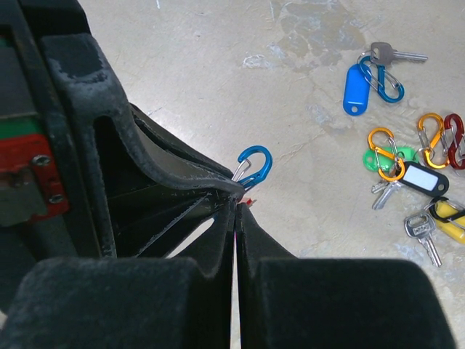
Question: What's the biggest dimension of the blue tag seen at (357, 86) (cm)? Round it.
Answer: I'd guess 4 centimeters.

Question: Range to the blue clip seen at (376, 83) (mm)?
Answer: About 264 millimeters from the camera.

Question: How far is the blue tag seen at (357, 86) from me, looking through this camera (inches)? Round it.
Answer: I'd say 10 inches.

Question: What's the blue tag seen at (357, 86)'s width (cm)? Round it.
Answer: Best guess: 2 centimeters.

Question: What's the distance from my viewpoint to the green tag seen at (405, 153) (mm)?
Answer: It's roughly 260 millimeters from the lens.

